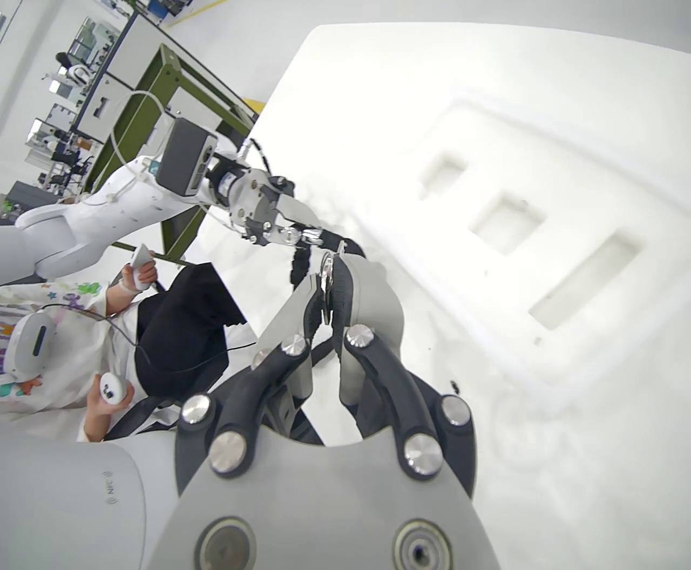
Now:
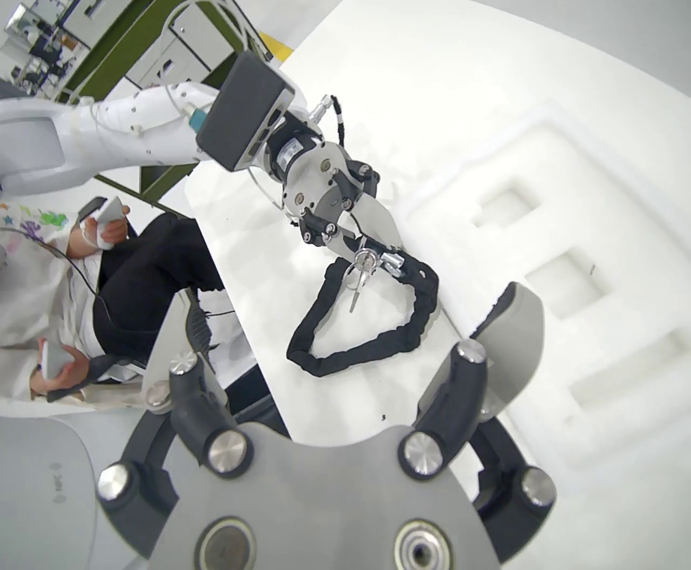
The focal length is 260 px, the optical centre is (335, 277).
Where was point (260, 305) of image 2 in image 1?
[269, 318]
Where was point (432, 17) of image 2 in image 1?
[363, 47]
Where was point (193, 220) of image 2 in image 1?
[209, 263]
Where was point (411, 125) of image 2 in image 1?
[362, 137]
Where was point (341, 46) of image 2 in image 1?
[299, 92]
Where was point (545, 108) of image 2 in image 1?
[455, 90]
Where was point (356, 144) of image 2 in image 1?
[323, 165]
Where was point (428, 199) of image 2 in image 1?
[380, 190]
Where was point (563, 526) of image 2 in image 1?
[573, 456]
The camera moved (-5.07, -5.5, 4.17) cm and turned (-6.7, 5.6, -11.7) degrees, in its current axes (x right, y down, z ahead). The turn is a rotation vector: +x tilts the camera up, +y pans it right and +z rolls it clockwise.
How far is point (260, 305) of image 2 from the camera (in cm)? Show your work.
Match in image 1: (269, 318)
Lens distortion: small
Corrected for the turn = (269, 318) rotated by (6.7, -5.6, 11.7) degrees = (238, 271)
Shift in y = 271 - 305 = -34 px
Pixels from centre = 271 - 277 = -6 px
Depth = (focal length * move down - pixels from centre * move ahead) / shift = (260 * (-5.5) - (-6) * 4.17) / (-34) = (-1430 - (-25.02)) / (-34) = -1404.98 / (-34) = 41.3 cm
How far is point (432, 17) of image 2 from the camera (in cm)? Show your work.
Match in image 1: (363, 47)
Lens distortion: too large to triangulate
Depth by eye ≈ 37.4 cm
